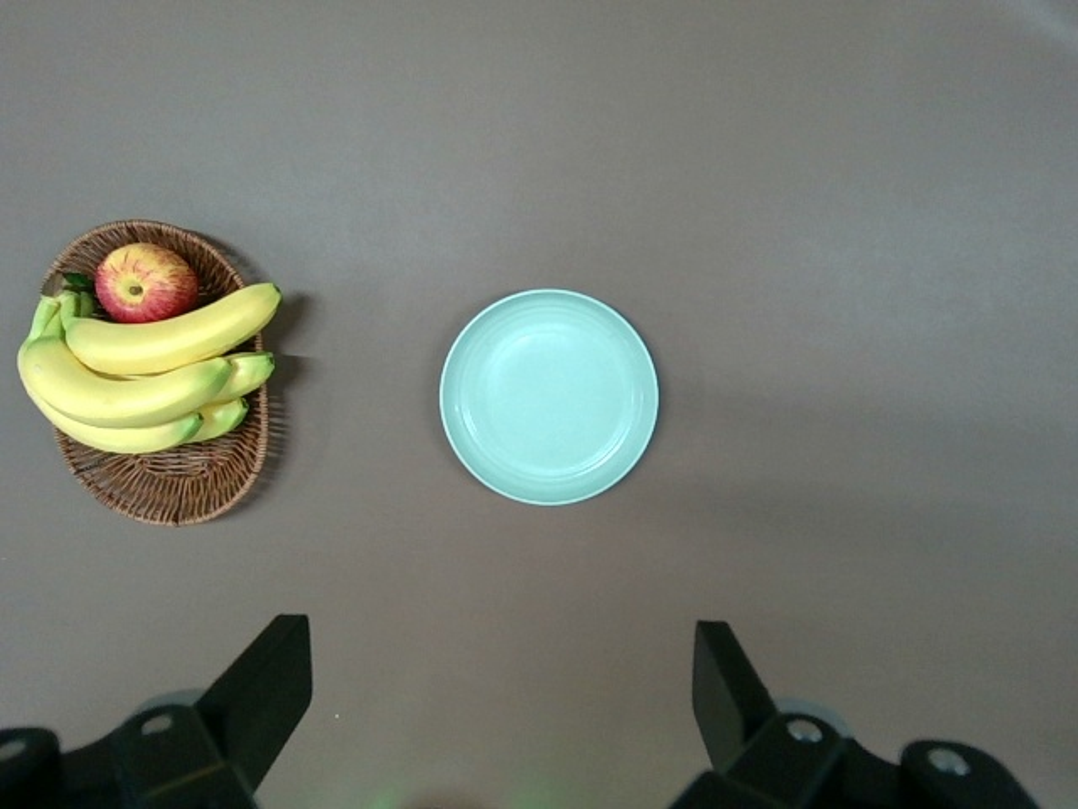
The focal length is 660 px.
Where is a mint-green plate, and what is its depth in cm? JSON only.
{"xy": [548, 378], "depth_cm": 60.9}
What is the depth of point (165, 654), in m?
0.67
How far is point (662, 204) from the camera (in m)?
0.59
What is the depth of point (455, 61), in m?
0.57
